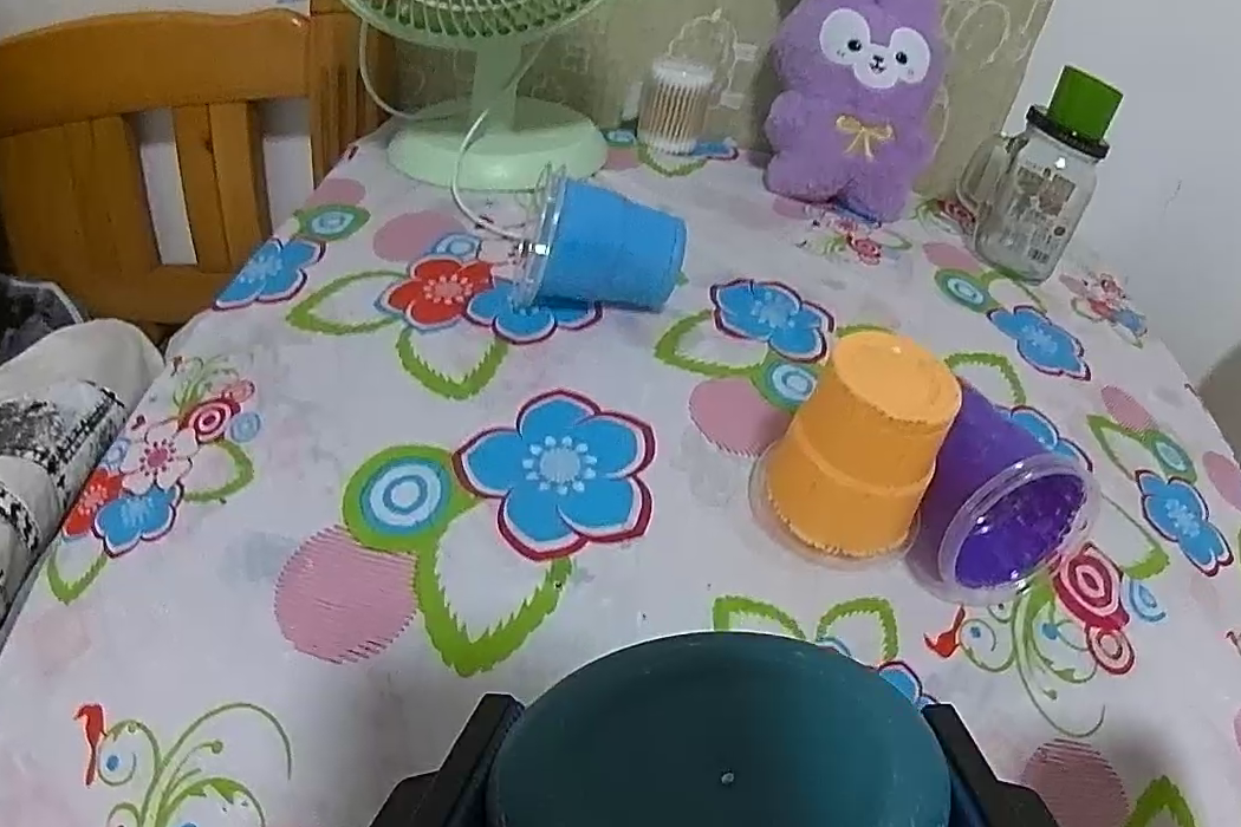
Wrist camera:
In a Cartesian frame with y pointing up over the image, would subtracting the y of the blue cup at (596, 247) from the y of the orange cup at (852, 466) give a negative or positive number?
Negative.

If the blue cup at (596, 247) stays put and the purple cup at (996, 551) is nudged so they touch, which way is the purple cup at (996, 551) nudged, right or left, as the camera sees it?
Left.

For a grab at the centre of this view, which way would the grab be too far relative to the orange cup at (852, 466), right or left?
Left.

Suppose the image is rotated so its left edge becomes the top edge. Would the blue cup at (596, 247) be below or above the orange cup at (852, 466)?
Above.

If the photo were mistakenly rotated 180 degrees and then flipped top-to-bottom, which side of centre would the purple cup at (996, 551) be on, left or right?
Left.

